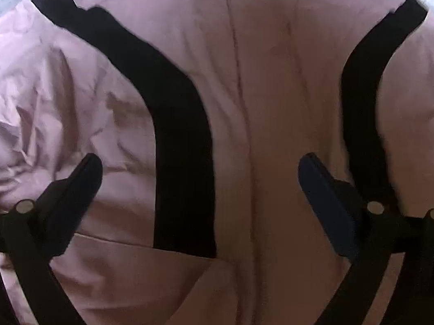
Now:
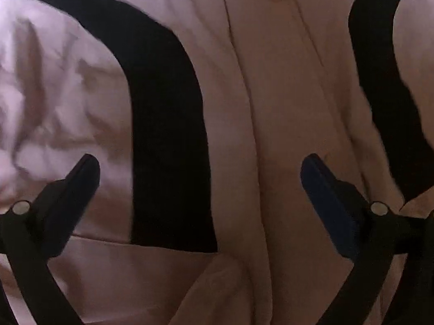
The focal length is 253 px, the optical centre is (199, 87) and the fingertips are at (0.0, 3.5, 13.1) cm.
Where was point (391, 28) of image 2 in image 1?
[378, 82]
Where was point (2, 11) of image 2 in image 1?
[32, 34]
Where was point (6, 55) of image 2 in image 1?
[42, 82]
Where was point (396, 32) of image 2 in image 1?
[383, 86]
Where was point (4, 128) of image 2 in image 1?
[44, 150]
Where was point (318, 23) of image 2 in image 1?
[314, 76]
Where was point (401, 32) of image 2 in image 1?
[387, 86]
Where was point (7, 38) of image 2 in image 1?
[41, 65]
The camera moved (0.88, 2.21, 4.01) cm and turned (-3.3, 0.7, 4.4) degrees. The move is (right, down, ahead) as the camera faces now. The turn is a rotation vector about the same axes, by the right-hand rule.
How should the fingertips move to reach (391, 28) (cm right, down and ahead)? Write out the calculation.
Match in image 1: (378, 82)
Lens distortion: too large to triangulate
Depth ≈ 17.5 cm
Right of the camera ≈ 17.3 cm
Down from the camera ≈ -5.3 cm
From the fingertips = (right, down, depth) - fingertips = (17.3, -5.3, 17.5) - (0.0, 3.5, 13.1) = (17.3, -8.8, 4.4) cm
Between the fingers? no
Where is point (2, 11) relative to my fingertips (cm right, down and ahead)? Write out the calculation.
Match in image 1: (32, 34)
Lens distortion: too large to triangulate
Depth ≈ 20.9 cm
Right of the camera ≈ -22.0 cm
Down from the camera ≈ -8.5 cm
From the fingertips = (right, down, depth) - fingertips = (-22.0, -8.5, 20.9) - (0.0, 3.5, 13.1) = (-22.0, -12.0, 7.8) cm
Between the fingers? no
